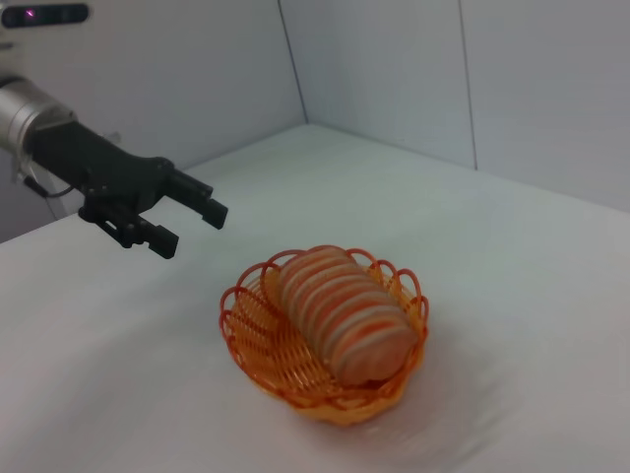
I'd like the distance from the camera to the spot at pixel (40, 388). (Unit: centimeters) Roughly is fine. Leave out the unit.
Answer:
47
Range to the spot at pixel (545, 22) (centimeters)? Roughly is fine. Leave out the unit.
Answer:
49
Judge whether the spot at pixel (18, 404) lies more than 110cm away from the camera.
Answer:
No
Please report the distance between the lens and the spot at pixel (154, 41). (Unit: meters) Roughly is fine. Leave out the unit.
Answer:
0.82
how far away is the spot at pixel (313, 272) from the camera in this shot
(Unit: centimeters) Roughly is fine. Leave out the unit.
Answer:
41
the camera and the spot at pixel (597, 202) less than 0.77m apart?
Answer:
Yes
